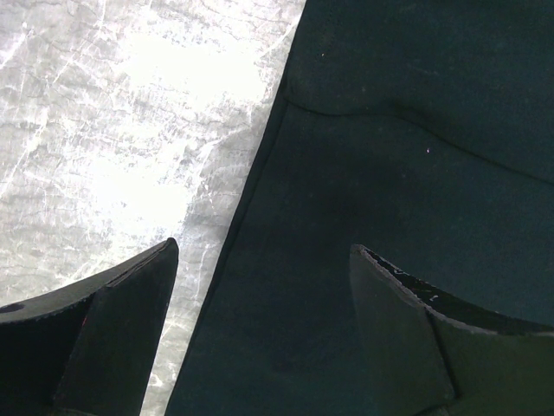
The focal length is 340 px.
What's the distance from my viewpoint to the black cloth at (389, 173)? (in millimeters)
If it isn't there, say NOT_FOUND.
Answer: 216
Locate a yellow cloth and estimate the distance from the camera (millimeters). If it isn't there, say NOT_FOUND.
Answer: NOT_FOUND
distance from camera to the spot at pixel (291, 68)? (in millimeters)
Answer: 196
